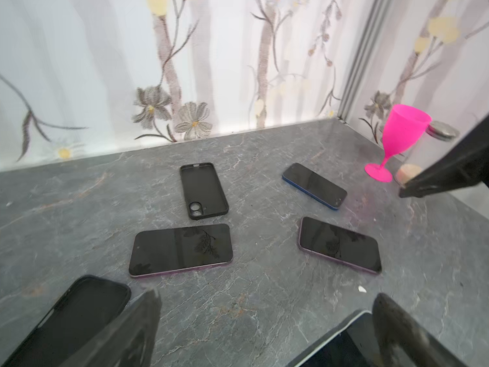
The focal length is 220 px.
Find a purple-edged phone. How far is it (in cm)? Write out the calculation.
Pixel: (351, 248)
Edge pixels: (299, 232), (380, 258)
Span in pixels = √((380 − 299)² + (258 − 232)²) = 85 px
Real span ≈ 14.6 cm
Depth = focal length × real span ÷ span in pixels = 220 × 14.6 ÷ 85 = 37.8 cm
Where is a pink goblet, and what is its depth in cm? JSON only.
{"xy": [407, 121], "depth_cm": 46.9}
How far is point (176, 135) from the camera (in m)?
0.590
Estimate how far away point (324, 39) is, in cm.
68.6
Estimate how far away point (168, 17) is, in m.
0.451
